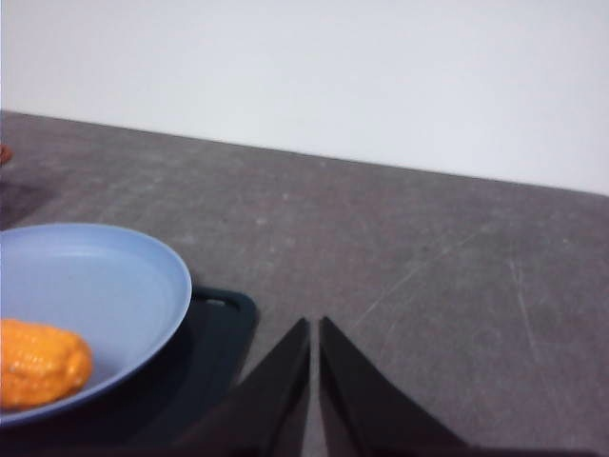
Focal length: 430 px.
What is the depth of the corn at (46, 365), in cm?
22.9
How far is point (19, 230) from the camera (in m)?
0.35
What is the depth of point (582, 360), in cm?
33.3
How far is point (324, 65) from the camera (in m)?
0.65
